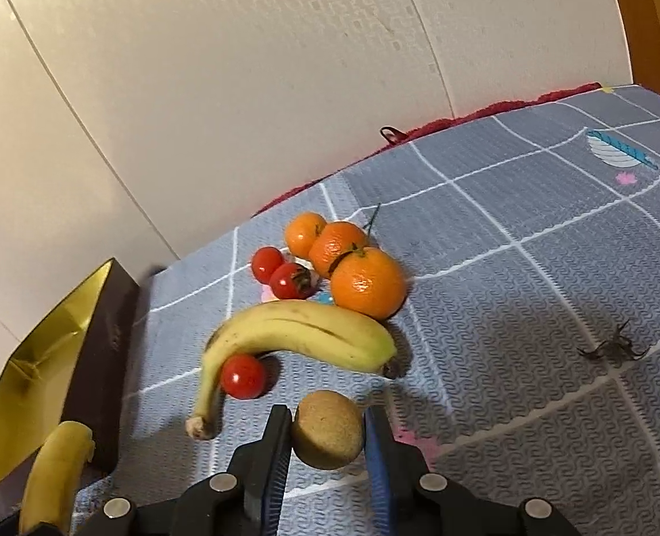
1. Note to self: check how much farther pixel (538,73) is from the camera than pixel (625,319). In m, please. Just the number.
0.228
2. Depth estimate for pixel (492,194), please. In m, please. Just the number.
0.254
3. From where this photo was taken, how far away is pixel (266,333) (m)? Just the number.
0.190
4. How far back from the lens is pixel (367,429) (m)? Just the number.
0.107
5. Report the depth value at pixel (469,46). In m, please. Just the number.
0.341
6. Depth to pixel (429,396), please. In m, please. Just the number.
0.153
